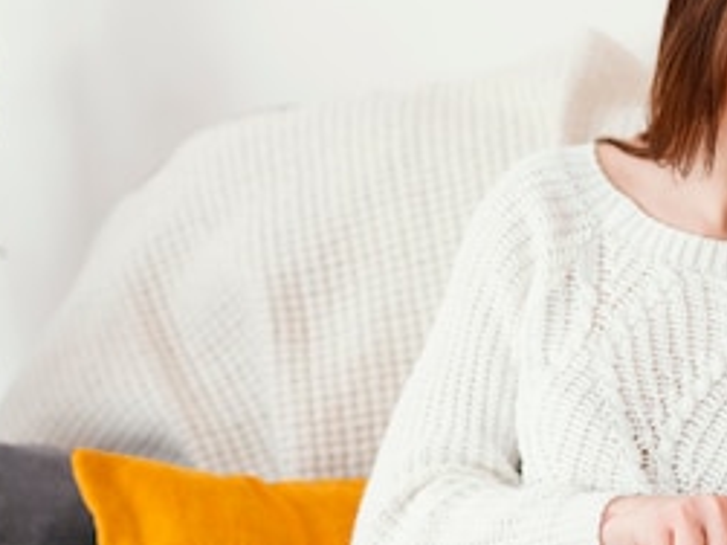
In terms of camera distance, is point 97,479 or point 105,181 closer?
point 97,479

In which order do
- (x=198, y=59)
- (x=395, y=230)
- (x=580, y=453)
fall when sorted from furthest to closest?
(x=198, y=59) → (x=395, y=230) → (x=580, y=453)

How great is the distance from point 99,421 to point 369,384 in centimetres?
27

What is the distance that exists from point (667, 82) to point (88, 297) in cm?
71

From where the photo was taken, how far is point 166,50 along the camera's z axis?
2.35 meters

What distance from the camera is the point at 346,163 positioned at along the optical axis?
186 cm

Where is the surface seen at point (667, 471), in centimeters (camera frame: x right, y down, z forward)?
(22, 14, 142)

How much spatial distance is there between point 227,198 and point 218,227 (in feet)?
0.10

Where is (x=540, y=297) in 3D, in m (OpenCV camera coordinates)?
(0.13, 0.02, 1.48)

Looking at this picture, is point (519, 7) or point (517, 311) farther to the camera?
point (519, 7)

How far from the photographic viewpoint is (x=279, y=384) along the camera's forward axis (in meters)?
1.80

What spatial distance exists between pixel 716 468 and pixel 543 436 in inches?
5.0

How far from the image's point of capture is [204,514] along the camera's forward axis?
1633mm

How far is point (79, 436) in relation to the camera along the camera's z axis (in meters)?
1.89

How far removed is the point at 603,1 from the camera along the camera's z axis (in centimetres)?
207

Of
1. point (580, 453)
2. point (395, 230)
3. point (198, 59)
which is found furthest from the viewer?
point (198, 59)

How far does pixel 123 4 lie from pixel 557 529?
1.21 m

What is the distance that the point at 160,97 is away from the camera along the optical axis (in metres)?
2.37

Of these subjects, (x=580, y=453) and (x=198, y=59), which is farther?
(x=198, y=59)

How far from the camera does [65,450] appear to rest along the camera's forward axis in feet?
5.75

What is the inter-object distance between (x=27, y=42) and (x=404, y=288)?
2.71 feet

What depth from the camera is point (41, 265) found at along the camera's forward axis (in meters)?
2.46

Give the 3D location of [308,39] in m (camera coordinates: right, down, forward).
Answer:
(-0.06, -0.26, 2.26)
